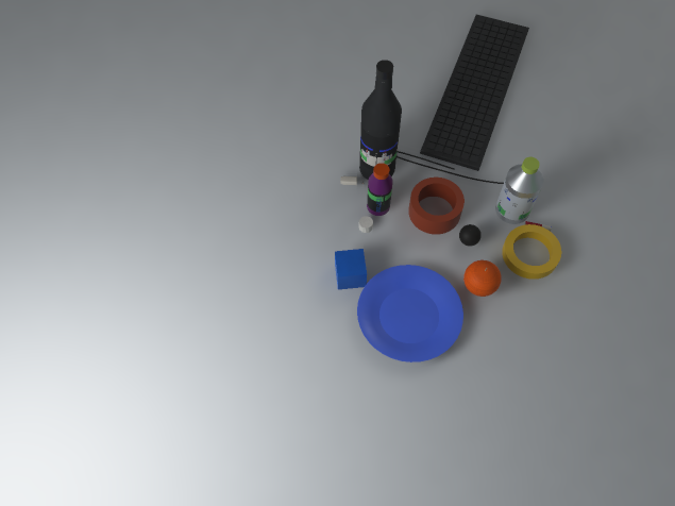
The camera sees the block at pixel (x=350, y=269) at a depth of 1.29 m.
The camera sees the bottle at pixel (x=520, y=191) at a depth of 1.30 m.
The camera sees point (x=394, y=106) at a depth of 1.28 m.
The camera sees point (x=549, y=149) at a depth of 1.49 m.
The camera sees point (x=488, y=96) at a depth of 1.54 m.
